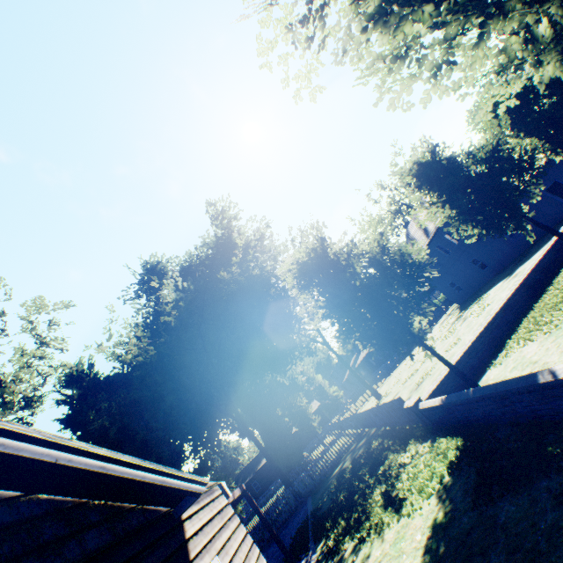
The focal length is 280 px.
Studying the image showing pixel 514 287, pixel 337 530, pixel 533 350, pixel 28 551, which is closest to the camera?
pixel 28 551

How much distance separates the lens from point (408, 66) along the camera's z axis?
307 centimetres

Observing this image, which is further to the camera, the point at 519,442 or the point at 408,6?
the point at 519,442

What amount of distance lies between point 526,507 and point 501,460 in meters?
1.38

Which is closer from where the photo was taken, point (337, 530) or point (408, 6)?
point (408, 6)

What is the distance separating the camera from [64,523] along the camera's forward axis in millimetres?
2779

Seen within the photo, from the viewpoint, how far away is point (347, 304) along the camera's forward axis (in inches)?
370

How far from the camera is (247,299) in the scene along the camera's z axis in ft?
103

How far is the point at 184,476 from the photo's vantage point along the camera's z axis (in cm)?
428

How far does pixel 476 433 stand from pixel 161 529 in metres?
7.17

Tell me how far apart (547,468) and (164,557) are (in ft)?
18.7

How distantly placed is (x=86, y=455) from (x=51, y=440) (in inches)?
19.2

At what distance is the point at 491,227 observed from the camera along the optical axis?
39.0 feet

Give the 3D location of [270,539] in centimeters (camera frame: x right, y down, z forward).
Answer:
(-73, 1725, 1881)

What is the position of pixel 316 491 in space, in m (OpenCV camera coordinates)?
(2.25, 13.59, 18.23)

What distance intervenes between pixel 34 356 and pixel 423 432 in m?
25.0

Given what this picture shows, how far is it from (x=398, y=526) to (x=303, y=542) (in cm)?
740

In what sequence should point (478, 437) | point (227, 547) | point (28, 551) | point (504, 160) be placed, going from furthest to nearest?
point (504, 160), point (478, 437), point (227, 547), point (28, 551)

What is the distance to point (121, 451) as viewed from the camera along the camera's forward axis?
2627 cm

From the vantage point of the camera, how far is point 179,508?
4.54m

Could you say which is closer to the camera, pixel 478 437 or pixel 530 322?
pixel 478 437

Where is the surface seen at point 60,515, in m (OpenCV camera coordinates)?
(-2.20, 2.33, 2.80)

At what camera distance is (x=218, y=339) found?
24500 mm
